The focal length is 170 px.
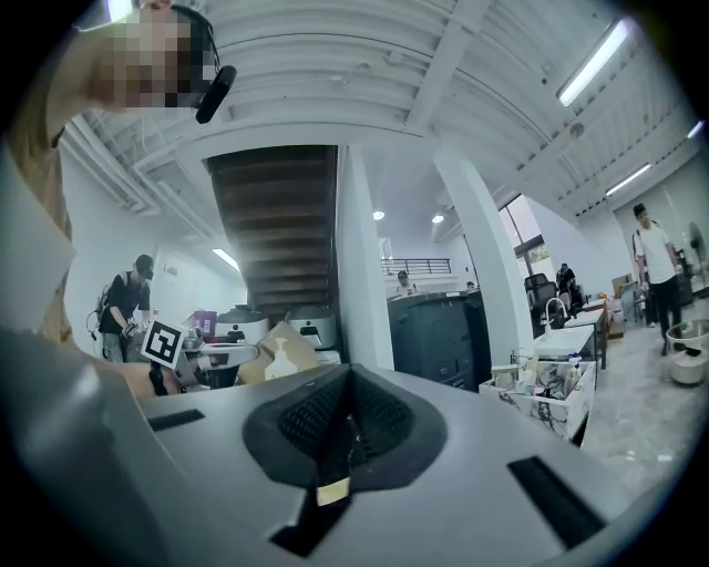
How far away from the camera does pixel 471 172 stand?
1.111 metres

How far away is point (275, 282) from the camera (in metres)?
2.481

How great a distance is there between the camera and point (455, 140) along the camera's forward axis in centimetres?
129.7

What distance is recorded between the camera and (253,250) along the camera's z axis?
2099mm

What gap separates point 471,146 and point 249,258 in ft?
10.274

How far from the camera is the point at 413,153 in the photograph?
136.9cm

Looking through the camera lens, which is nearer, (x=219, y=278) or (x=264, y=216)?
(x=264, y=216)

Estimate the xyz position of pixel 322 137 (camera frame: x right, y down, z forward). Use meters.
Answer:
(-0.266, -1.246, 1.178)

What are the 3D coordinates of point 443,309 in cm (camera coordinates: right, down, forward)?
(59.5, 18.6, 102.4)

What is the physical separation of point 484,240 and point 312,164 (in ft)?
5.543

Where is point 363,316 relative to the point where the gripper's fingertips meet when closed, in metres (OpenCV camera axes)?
(0.072, 0.170, 0.953)

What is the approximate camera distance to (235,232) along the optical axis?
1828 mm

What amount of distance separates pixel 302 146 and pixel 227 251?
7.777ft

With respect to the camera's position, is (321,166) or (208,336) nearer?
(208,336)

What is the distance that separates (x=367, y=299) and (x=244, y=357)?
75.9 centimetres

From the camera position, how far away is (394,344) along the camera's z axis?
108.0 centimetres

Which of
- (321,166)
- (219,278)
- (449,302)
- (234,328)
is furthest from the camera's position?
(219,278)

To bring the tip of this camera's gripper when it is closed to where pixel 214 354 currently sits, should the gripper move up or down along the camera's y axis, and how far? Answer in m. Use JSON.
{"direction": "down", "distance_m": 0.070}

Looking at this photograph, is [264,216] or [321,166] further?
[264,216]

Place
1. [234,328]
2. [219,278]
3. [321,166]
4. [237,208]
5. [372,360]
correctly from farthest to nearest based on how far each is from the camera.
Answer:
[219,278], [237,208], [321,166], [234,328], [372,360]

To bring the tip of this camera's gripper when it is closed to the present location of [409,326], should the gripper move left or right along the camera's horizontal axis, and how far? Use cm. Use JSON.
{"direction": "right", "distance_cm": 35.7}

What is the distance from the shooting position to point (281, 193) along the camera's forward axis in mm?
1643

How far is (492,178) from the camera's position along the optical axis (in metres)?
1.624

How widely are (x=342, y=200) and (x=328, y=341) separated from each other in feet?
4.838

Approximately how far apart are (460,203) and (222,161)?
2.364 meters

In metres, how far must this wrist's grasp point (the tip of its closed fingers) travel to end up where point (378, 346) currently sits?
0.806

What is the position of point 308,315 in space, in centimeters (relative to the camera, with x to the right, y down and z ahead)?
(-45.1, 33.6, 162.5)
